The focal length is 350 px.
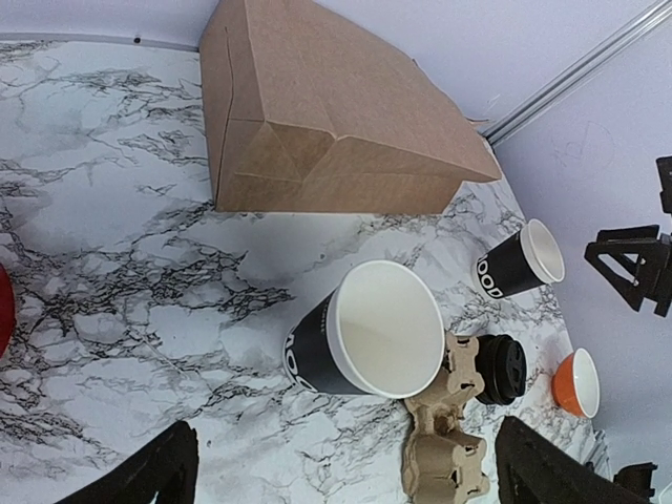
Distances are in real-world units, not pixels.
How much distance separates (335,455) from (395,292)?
0.488ft

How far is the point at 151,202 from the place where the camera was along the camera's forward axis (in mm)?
271

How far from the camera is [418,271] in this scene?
1.352 ft

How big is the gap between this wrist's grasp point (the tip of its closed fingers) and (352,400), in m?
0.218

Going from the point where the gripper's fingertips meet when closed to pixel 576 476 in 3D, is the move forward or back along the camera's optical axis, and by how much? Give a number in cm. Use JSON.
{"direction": "back", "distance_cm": 3.7}

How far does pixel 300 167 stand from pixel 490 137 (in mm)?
673

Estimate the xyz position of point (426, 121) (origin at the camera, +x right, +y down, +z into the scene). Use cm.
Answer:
(8.7, -14.1, 34.0)

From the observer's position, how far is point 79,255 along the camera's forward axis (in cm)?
22.0

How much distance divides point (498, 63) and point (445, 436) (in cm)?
61.9

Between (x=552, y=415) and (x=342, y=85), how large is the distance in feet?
1.814

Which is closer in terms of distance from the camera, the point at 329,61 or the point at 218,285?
the point at 218,285

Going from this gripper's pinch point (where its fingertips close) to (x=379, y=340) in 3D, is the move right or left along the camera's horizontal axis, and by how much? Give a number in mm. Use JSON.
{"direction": "right", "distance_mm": 27}

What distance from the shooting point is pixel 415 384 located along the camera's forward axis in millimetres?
207

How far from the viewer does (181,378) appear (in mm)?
231

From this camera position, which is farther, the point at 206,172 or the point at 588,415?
the point at 588,415

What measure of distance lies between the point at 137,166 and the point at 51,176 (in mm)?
80

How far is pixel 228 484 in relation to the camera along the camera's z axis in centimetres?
21.4

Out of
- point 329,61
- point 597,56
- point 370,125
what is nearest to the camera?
point 370,125

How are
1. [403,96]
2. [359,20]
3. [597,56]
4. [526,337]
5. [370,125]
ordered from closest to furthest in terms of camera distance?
[370,125], [403,96], [359,20], [526,337], [597,56]

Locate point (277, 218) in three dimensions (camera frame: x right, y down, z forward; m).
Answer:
(-0.062, -0.038, 0.335)

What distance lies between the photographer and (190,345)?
0.803 ft

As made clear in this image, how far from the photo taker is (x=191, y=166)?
1.001 ft

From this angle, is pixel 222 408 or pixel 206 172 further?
pixel 206 172

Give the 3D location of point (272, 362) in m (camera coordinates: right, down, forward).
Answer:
(-0.057, 0.084, 0.275)

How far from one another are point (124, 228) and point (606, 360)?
82.8cm

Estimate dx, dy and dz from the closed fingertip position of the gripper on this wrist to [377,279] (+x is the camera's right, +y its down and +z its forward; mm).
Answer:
(23, -39, 146)

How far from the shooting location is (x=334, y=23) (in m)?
0.347
